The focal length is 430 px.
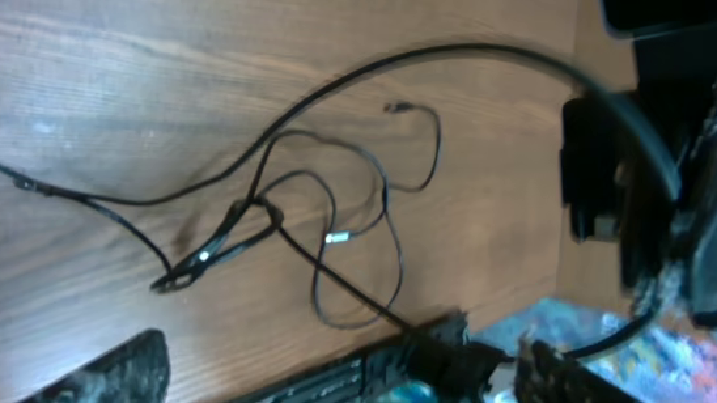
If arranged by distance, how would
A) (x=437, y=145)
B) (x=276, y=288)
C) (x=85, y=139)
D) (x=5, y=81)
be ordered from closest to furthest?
(x=5, y=81) < (x=85, y=139) < (x=276, y=288) < (x=437, y=145)

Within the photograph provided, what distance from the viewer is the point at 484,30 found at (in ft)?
2.345

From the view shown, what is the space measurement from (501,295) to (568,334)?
0.316 m

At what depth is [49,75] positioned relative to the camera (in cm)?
32.2

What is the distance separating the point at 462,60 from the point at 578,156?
54.7 centimetres

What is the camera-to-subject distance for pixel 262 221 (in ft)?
1.520

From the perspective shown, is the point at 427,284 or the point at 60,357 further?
the point at 427,284

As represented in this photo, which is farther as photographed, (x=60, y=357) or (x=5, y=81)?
(x=60, y=357)

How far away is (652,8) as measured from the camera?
143mm

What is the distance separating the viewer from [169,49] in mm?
380

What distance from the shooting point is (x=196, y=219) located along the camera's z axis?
41.3 centimetres

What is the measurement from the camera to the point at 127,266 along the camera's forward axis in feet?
1.225

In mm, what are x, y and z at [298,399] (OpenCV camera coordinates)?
(-71, 235, 499)

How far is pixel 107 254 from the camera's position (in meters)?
0.362

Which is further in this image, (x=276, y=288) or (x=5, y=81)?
(x=276, y=288)

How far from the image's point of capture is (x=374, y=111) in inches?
22.11

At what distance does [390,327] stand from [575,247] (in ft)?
1.904

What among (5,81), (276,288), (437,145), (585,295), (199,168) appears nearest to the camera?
(5,81)

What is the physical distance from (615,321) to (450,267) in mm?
499

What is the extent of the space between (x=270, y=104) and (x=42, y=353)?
30.5 cm

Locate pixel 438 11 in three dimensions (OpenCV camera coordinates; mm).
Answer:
(119, -281, 631)

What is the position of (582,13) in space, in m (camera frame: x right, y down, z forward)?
(0.488, -0.409, 0.932)

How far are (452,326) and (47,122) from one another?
60.6 centimetres
